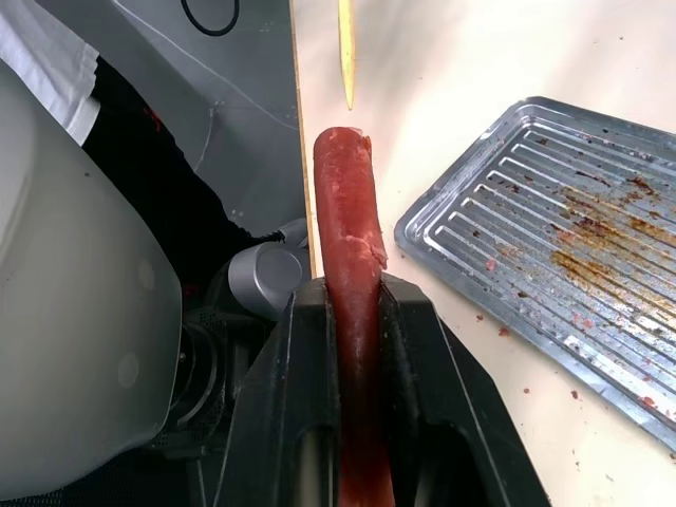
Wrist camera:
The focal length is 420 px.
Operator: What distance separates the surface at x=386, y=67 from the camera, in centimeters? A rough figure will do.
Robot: approximately 34 cm
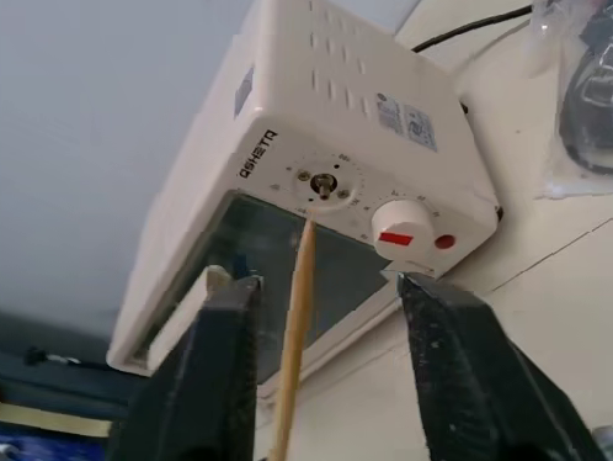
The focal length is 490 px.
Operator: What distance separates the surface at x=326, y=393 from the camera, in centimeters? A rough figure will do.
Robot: approximately 48 cm
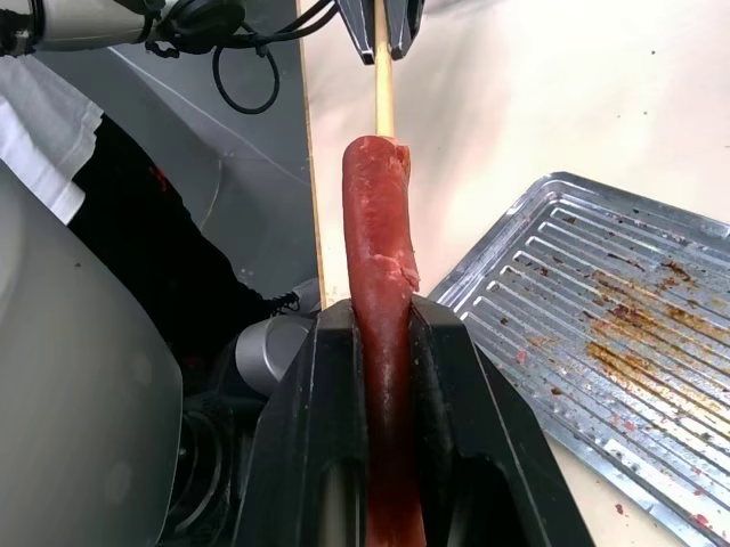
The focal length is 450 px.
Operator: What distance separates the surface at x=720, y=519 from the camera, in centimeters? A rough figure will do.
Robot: approximately 17 cm
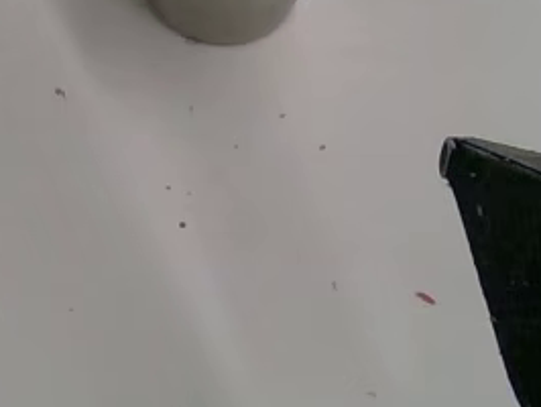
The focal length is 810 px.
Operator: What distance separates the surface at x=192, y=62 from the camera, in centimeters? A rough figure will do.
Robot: approximately 23 cm
